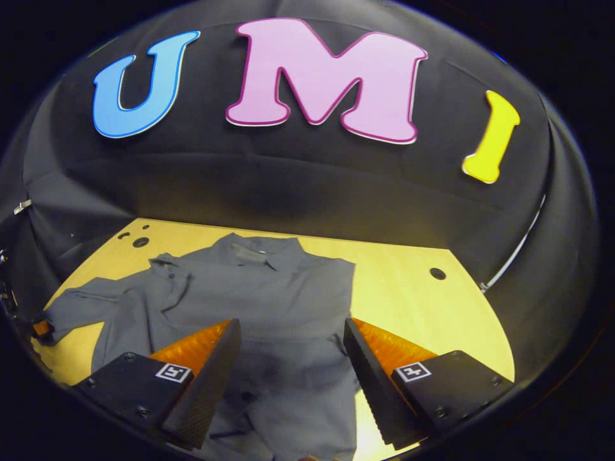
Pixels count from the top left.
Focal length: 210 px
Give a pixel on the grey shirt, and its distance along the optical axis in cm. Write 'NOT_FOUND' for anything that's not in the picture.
(259, 288), 38.0 cm
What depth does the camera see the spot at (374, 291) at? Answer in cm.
approx. 41.8 cm
